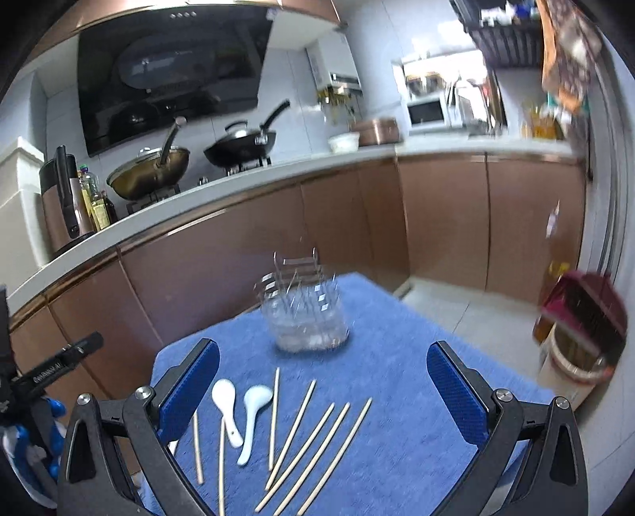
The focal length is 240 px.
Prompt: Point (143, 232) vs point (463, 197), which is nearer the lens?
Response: Point (143, 232).

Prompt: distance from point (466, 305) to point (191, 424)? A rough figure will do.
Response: Approximately 125 centimetres.

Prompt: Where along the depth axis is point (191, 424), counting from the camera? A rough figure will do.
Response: Approximately 30 centimetres.

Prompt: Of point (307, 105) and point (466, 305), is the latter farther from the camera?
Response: No.

